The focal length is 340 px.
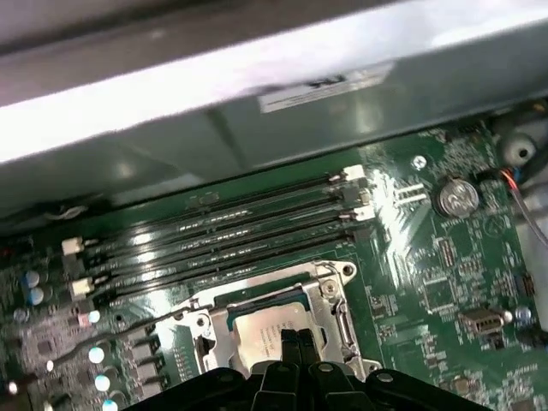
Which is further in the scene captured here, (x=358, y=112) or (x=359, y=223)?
(x=359, y=223)

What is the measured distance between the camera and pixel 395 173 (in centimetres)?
18.4

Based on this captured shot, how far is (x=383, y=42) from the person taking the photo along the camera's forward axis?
65 millimetres

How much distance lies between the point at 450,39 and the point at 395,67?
1.2 cm

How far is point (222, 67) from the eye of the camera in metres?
0.063

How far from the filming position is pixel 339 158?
182 mm

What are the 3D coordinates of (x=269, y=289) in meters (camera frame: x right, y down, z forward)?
(-0.002, 0.042, 0.180)

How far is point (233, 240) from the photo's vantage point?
7.08 inches

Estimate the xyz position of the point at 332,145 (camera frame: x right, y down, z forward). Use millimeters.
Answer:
(31, -33, 176)

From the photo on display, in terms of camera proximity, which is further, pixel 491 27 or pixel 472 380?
pixel 472 380

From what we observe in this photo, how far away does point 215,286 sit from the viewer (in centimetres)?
18.1

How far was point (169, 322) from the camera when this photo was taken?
0.595ft

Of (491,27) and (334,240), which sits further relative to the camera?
(334,240)

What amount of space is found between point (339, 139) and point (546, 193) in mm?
139

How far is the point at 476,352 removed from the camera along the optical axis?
0.184 meters

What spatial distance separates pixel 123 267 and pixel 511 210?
0.699 ft

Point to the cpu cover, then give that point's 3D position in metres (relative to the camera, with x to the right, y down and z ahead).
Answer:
[331, 306], at (0.031, 0.051, 0.178)
